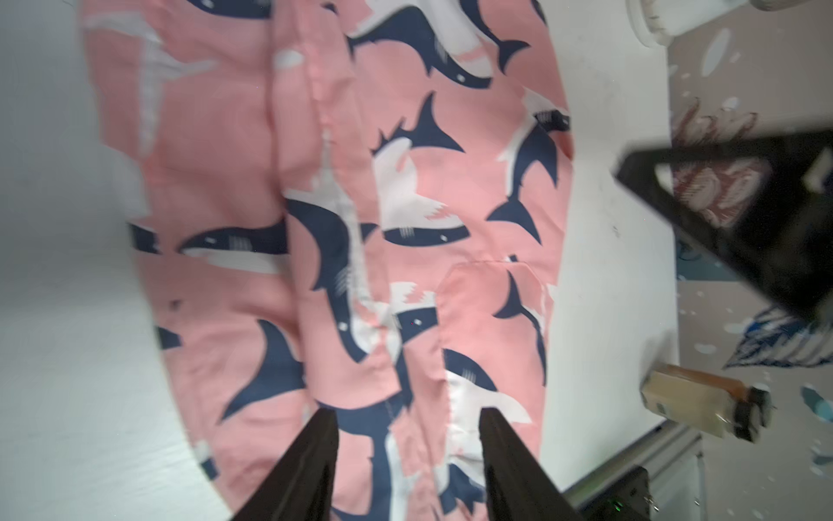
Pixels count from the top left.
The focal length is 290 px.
- what's the side-to-side gap from the fingers to the pink shorts seen at (x=339, y=145)
[inches]
- 1.8 inches left
- Teleop question: on the wrist feed, do I drive up or down to aim at the pink shorts seen at (x=339, y=145)?
- up
- How far should the end effector advance along its axis to be level with the pink shorts seen at (x=339, y=145), in inches?
- 5.2 inches
